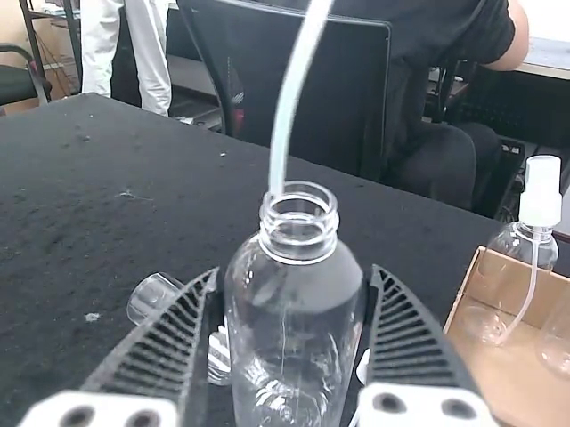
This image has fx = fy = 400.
hey which is further back, the point at (x=43, y=165) or the point at (x=372, y=146) Answer: the point at (x=372, y=146)
Please tell me the depth of the point at (x=522, y=229) as seen from the camera. In inches, please. Answer: around 10.1 inches
Under 20 inches from the camera, the point at (x=550, y=392)? Answer: yes
